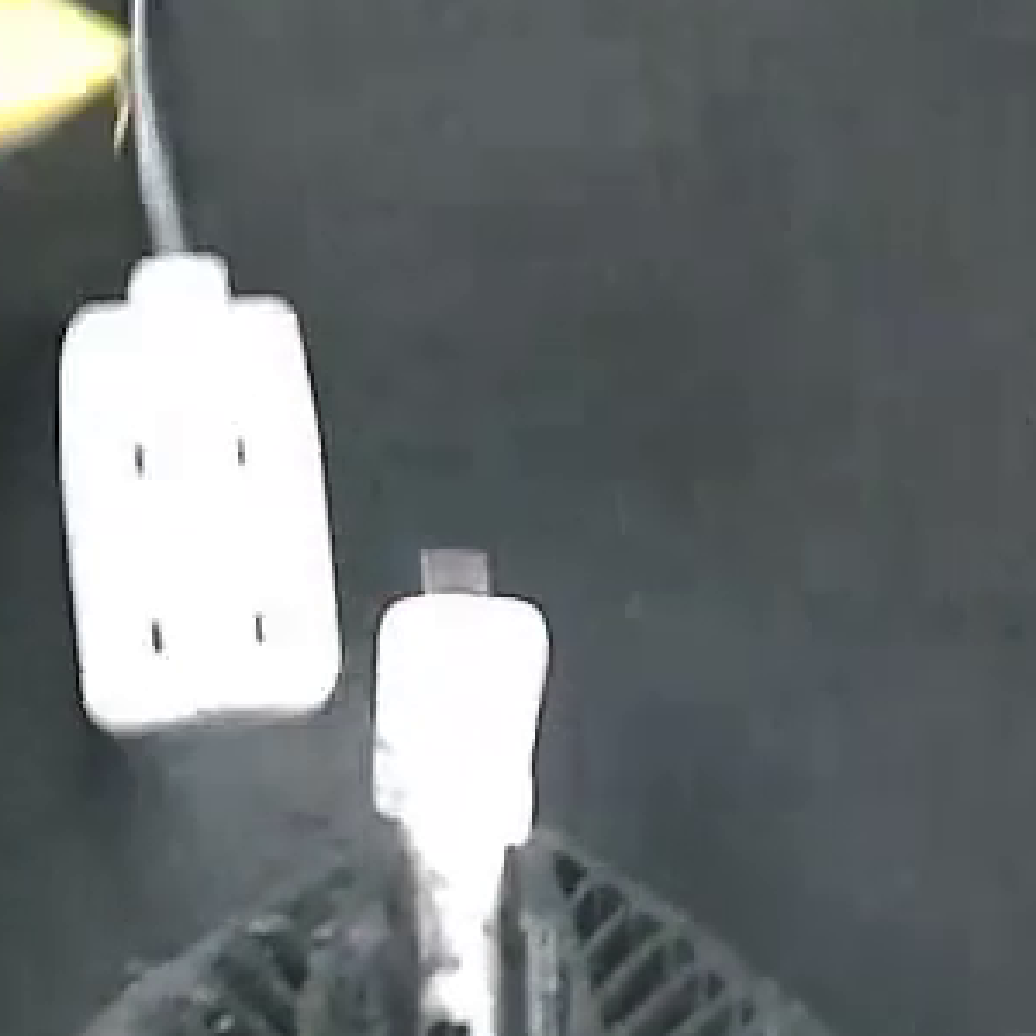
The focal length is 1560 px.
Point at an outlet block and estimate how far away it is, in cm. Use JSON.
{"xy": [198, 512], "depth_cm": 18.6}
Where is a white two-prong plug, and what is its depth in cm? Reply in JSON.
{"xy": [454, 706], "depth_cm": 13.2}
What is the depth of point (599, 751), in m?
0.212
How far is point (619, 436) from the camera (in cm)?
21.5
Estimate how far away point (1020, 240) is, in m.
0.226
